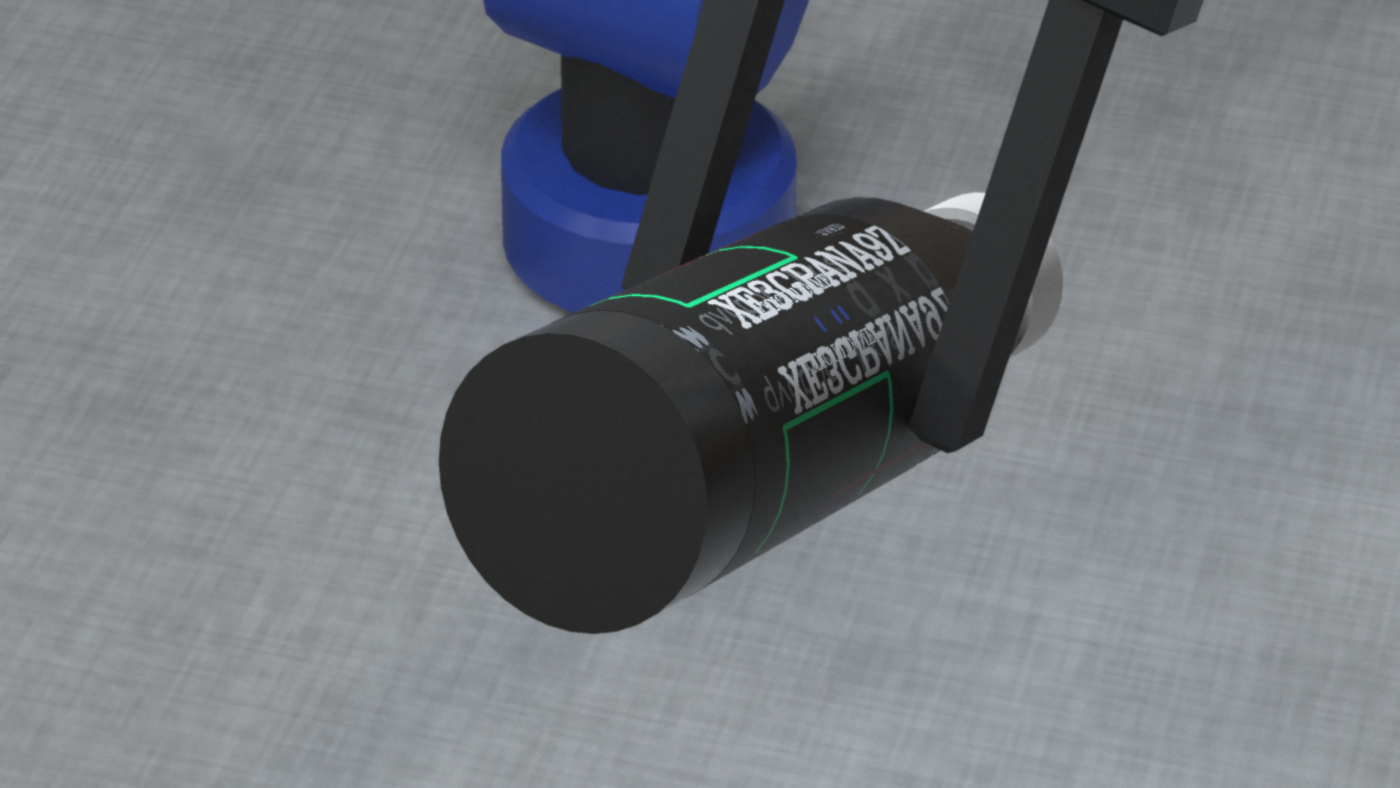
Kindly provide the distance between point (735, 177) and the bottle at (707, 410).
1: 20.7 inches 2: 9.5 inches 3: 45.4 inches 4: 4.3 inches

1

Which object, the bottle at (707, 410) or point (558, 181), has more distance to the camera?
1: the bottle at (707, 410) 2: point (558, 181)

2

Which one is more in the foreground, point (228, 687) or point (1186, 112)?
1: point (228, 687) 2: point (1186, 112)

1

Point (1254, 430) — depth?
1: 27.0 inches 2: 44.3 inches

2

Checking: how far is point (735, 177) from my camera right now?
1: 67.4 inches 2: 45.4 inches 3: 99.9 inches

2

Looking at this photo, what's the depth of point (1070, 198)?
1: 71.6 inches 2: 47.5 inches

2

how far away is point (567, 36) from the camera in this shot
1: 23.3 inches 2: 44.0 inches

2

